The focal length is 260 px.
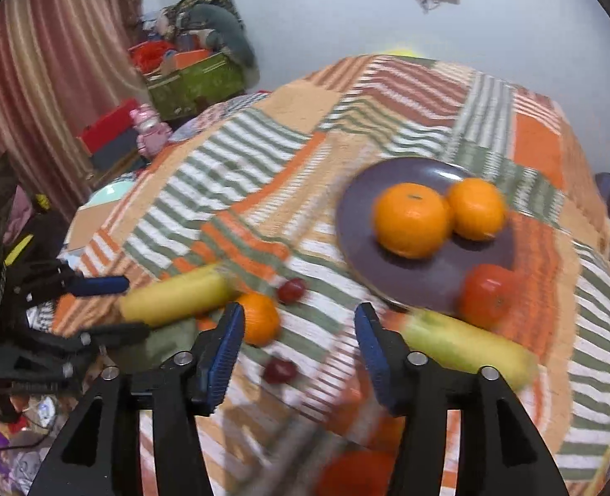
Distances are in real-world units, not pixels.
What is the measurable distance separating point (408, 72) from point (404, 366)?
505 mm

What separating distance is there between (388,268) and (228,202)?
0.194 metres

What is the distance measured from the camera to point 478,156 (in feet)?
0.964

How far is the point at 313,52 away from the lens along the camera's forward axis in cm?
106.8

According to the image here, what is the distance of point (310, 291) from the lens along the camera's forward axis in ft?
0.671

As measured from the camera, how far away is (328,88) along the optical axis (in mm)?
394

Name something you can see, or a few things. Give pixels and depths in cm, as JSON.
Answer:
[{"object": "yellow banana", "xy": [176, 296], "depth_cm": 17.9}, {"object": "purple plate", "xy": [363, 203], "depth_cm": 25.1}, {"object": "red tomato", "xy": [486, 296], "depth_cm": 13.2}]

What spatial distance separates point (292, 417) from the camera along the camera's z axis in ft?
0.465

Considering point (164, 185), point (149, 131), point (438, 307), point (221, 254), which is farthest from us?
point (149, 131)

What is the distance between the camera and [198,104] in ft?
3.042

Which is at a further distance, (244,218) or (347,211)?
(244,218)

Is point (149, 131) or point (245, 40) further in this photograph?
point (245, 40)

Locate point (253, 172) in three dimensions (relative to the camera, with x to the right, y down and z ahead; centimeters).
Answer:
(-6.7, -9.9, 32.3)

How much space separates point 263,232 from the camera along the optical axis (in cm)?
26.3

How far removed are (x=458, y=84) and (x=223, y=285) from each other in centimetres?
53.8

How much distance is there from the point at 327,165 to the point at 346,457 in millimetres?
283

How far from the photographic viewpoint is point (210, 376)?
67 millimetres

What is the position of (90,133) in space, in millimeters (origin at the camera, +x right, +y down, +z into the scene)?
(-756, -408, 604)
